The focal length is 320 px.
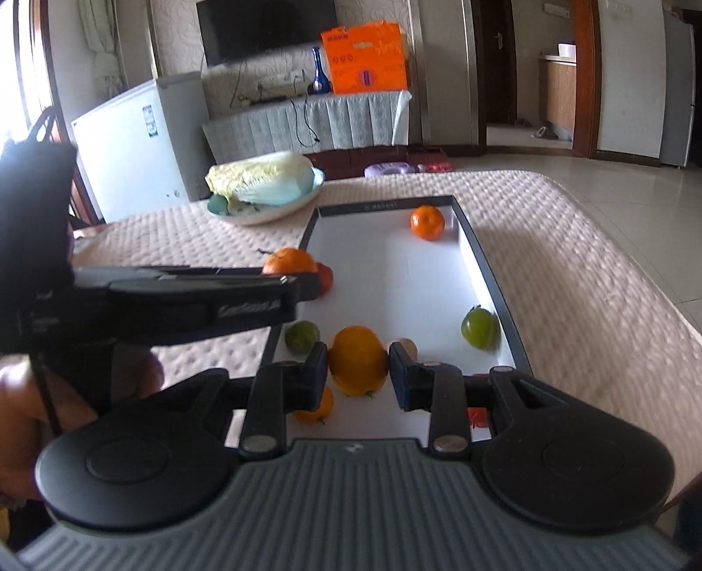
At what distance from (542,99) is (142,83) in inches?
145.01

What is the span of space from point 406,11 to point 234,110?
1.310m

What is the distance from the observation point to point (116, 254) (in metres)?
0.475

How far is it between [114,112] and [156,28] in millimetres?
881

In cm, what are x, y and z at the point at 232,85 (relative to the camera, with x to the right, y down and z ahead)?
(-86.3, -128.3, 188.9)

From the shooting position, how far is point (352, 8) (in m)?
1.559

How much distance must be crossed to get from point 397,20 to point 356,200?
6.039 feet

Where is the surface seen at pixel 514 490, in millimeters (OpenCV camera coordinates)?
(26, 36, 40)

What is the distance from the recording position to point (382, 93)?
59.42 inches

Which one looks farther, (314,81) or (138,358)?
(314,81)

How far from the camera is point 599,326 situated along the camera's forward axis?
229 mm

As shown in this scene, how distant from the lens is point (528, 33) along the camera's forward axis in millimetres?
2288

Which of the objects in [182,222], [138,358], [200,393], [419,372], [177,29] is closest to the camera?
[200,393]

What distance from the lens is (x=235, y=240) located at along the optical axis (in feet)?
1.466

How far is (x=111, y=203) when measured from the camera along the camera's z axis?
1.739 m

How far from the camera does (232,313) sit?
118mm

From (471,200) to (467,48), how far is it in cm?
182.0

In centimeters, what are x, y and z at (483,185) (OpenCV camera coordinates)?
(21.0, -14.1, 49.8)

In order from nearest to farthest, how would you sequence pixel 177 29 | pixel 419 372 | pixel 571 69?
pixel 419 372
pixel 177 29
pixel 571 69

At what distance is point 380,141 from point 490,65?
2003 millimetres

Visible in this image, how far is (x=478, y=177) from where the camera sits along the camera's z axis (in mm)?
529

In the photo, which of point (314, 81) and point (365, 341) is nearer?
point (365, 341)
